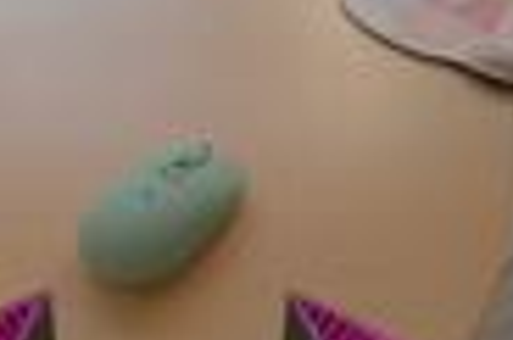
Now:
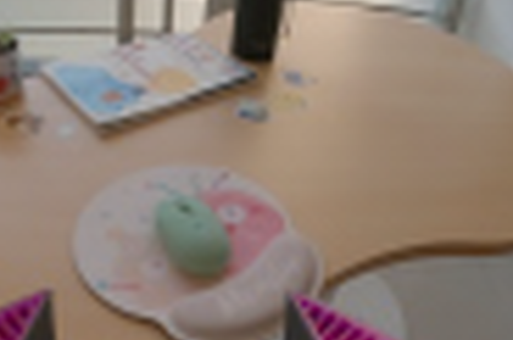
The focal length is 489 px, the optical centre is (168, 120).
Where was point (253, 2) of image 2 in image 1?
out of view
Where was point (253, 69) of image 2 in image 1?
out of view
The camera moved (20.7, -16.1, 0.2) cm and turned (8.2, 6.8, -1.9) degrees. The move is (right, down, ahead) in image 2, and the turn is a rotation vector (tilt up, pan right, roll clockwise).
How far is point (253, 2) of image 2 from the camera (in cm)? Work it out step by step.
In image 1: out of view, so can't triangulate
Depth: about 77.4 cm
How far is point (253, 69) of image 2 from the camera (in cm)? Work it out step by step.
In image 1: out of view, so can't triangulate
Depth: about 80.2 cm
